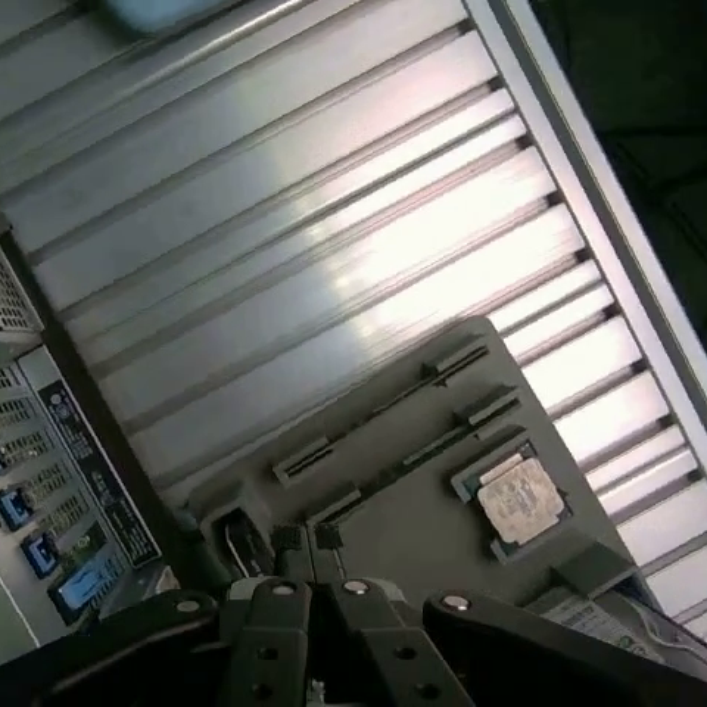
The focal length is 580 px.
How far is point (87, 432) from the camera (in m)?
0.33
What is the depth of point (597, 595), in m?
0.32
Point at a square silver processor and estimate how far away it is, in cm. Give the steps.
Pixel: (519, 497)
Endpoints: (498, 464), (541, 533)
Span in the image = sqrt((541 - 498)^2 + (533 - 464)^2) = 81 px
Actual span ≈ 4.9 cm
Depth = focal length * actual span / span in the image = 580 * 4.9 / 81 = 35.1 cm
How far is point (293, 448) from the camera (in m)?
0.34
